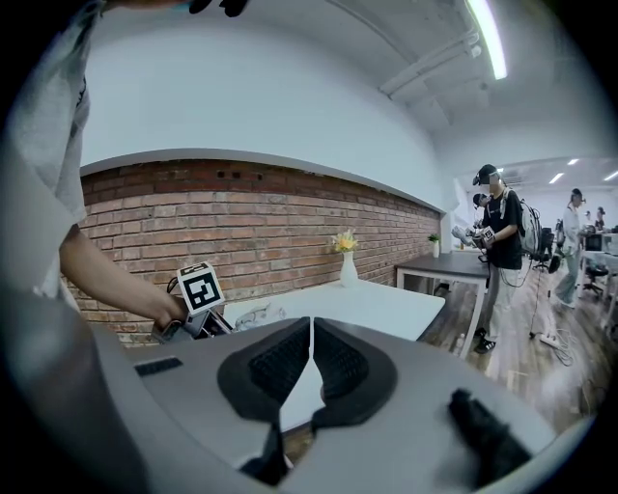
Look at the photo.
Q: The surface at 396,142 vs the surface at 418,148, which is nearer the lens? Reply in plain English.
A: In the comparison between the surface at 396,142 and the surface at 418,148, the closer to the camera is the surface at 396,142.
Q: how far away is the surface at 379,255 from the camera in this shot
(in metres) Reply in plain English.
A: The z-distance from the camera to the surface at 379,255 is 1.203 m.
Q: Quick check: how far is the surface at 410,271 from the surface at 396,142 (metres)? Reply in plain English.
A: Measured point to point, the surface at 410,271 and the surface at 396,142 are 1.317 m apart.
Q: How far do you reckon the surface at 379,255 is from the surface at 347,241 (metres)? Reply in plain English.
A: A string stretched from the surface at 379,255 to the surface at 347,241 would measure 0.606 m.
Q: how far apart the surface at 315,131 and the surface at 179,294
(in metres) Reply in plain English.
A: As the crow flies, the surface at 315,131 to the surface at 179,294 is 1.105 m.
Q: Find the depth of the surface at 410,271. (in metres) Reply in plain English.
A: The surface at 410,271 has a depth from the camera of 1.201 m.
Q: If I'm looking through this camera, how far away is the surface at 347,241 (metres)? Reply in plain English.
A: The range from the camera to the surface at 347,241 is 0.758 m.
Q: Report the depth value at the surface at 315,131. (in metres) Reply in plain English.
A: The surface at 315,131 sits 0.713 m from the camera.
